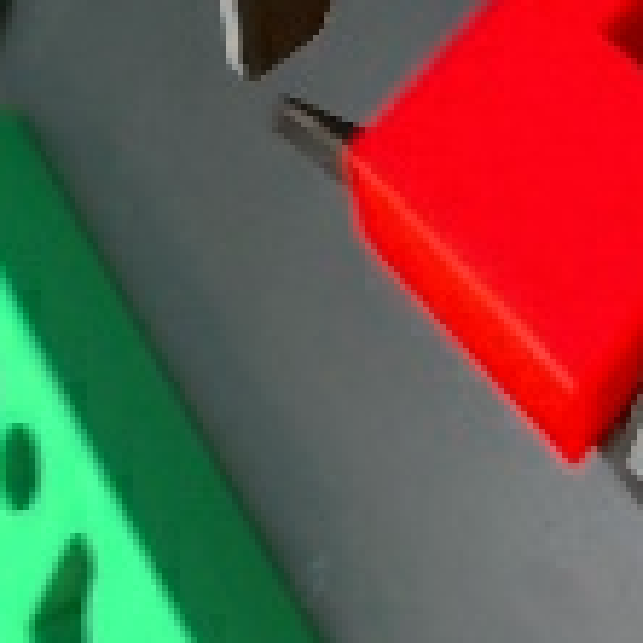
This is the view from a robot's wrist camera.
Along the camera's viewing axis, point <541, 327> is 16.0cm out.
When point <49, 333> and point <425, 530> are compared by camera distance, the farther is point <49, 333>.
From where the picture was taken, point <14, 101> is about 39.5cm away.
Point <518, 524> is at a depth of 25.2cm.
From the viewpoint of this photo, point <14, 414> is 30.9cm away.
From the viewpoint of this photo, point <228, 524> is 30.2cm away.
